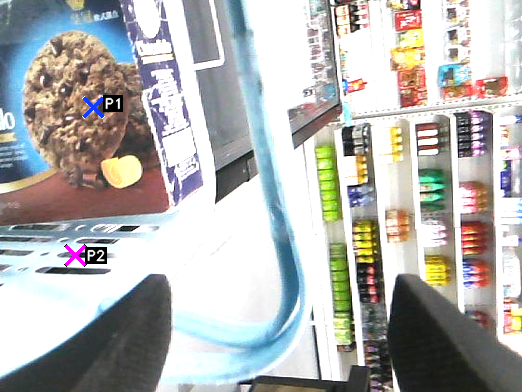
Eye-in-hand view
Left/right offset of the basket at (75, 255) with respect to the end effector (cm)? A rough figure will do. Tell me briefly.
Just about 13 centimeters left.
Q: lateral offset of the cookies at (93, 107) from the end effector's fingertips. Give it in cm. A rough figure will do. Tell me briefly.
10 centimeters left to line up with the cookies at (93, 107).
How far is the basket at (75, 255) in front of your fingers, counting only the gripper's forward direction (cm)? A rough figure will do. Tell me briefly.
Still 15 centimeters.
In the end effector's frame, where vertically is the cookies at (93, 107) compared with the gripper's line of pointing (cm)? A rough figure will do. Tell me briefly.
Estimate: 2 centimeters up.
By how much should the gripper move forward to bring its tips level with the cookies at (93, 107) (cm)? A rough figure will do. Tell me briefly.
Approximately 14 centimeters.
